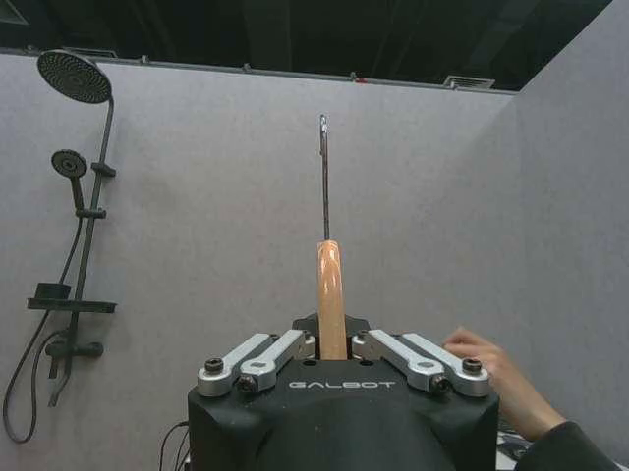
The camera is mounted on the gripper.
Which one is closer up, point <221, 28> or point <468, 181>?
Looking at point <221, 28> and point <468, 181>, the camera sits closer to point <468, 181>.
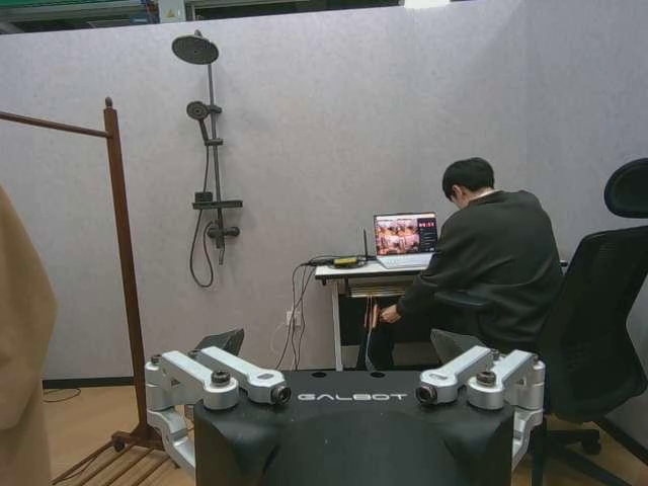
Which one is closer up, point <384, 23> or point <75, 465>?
Looking at point <384, 23> and point <75, 465>, the camera sits closer to point <75, 465>.
